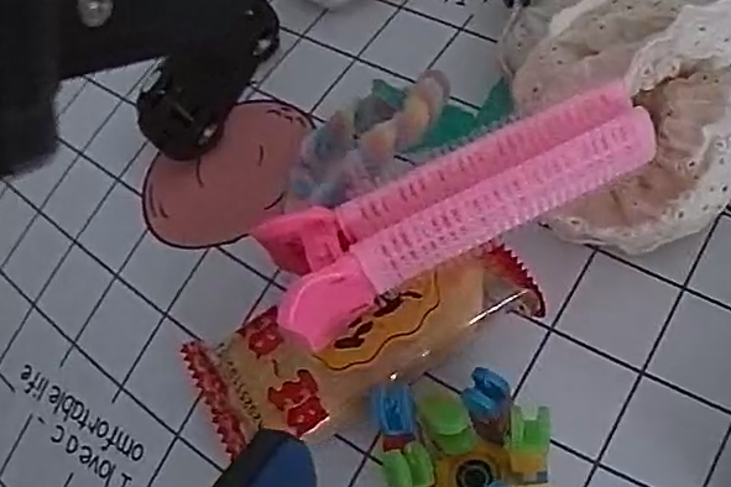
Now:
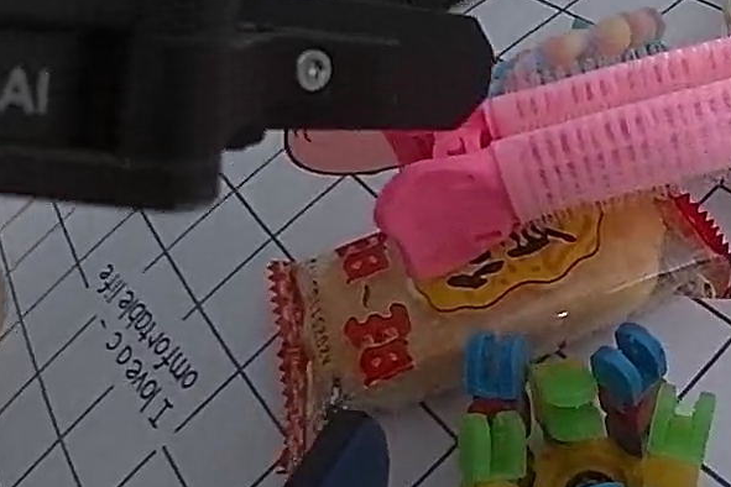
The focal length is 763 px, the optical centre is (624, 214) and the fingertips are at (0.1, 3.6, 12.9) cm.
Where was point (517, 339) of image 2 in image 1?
[403, 387]
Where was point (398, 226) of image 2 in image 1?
[296, 325]
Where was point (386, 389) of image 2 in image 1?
[311, 436]
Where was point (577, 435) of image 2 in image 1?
[462, 448]
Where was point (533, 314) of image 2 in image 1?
[406, 361]
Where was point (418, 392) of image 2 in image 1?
[333, 430]
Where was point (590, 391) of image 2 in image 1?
[464, 419]
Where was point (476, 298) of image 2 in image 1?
[360, 354]
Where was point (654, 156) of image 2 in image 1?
[471, 233]
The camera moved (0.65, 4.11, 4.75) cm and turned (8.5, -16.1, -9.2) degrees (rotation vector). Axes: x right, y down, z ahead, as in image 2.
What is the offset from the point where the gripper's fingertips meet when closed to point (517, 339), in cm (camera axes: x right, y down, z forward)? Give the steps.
Match in image 1: (403, 387)
Lens distortion: small
Corrected for the turn = (403, 387) rotated by (-8.5, 16.1, 9.2) degrees = (585, 479)
Parallax in y = 479 − 339 = 140 px
Pixels from centre = 479 − 214 = 265 px
Depth = (focal length × move down − pixels from centre × move ahead) ÷ parallax = (763 × 4.11 − 265 × 4.75) ÷ 140 = (3135.93 − 1258.75) ÷ 140 = 1877.18 ÷ 140 = 13.4 cm
Right of the camera = (x − centre x) × depth ÷ focal length = (517 − 624) × 13.4 ÷ 763 = -1.9 cm
Down from the camera = (y − centre y) × depth ÷ focal length = (339 − 214) × 13.4 ÷ 763 = 2.2 cm
Offset = (right, down, depth) − fingertips = (-1.9, 2.2, 13.4) − (0.1, 3.6, 12.9) = (-2.0, -1.4, 0.5) cm
Between the fingers? maybe
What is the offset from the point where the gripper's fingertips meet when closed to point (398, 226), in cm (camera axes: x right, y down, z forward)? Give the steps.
Match in image 1: (296, 325)
Lens distortion: large, but it mostly cancels out here
Corrected for the turn = (296, 325) rotated by (-8.5, 16.1, 9.2) degrees = (501, 395)
Parallax in y = 395 − 226 = 169 px
Pixels from centre = 395 − 214 = 181 px
Depth = (focal length × move down − pixels from centre × move ahead) ÷ parallax = (763 × 4.11 − 181 × 4.75) ÷ 169 = (3135.93 − 859.75) ÷ 169 = 2276.18 ÷ 169 = 13.5 cm
Right of the camera = (x − centre x) × depth ÷ focal length = (398 − 624) × 13.5 ÷ 763 = -4.0 cm
Down from the camera = (y − centre y) × depth ÷ focal length = (226 − 214) × 13.5 ÷ 763 = 0.2 cm
Offset = (right, down, depth) − fingertips = (-4.0, 0.2, 13.5) − (0.1, 3.6, 12.9) = (-4.1, -3.4, 0.6) cm
Between the fingers? no
